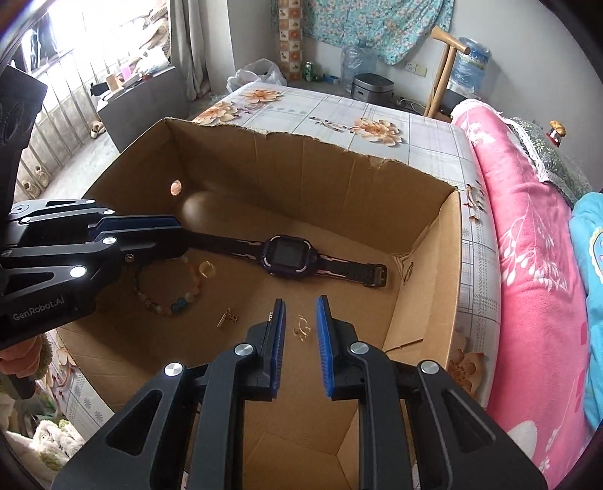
<question>What's the range from the camera to pixel (138, 365)? Roughly is fine.</question>
<answer>18 centimetres</answer>
<question>What is the distance between the camera and pixel (316, 400)? Roughly is fine.</question>
<answer>17 centimetres</answer>
<question>Pixel (340, 394) or pixel (124, 371): which one is nearer the camera?</question>
<answer>Pixel (340, 394)</answer>
<question>Could you work out the distance between pixel (340, 394) and pixel (138, 365)? Roughly is fine.</question>
<answer>22 centimetres</answer>
<question>I want to know how far pixel (284, 250) is from the camera. Roughly is fine.</question>
<answer>23 centimetres</answer>
<question>i need the depth for pixel (467, 94)
Roughly is fine.</question>
<answer>99 centimetres</answer>
<question>What is the depth value of pixel (228, 89)? Roughly is fine.</question>
<answer>125 centimetres</answer>
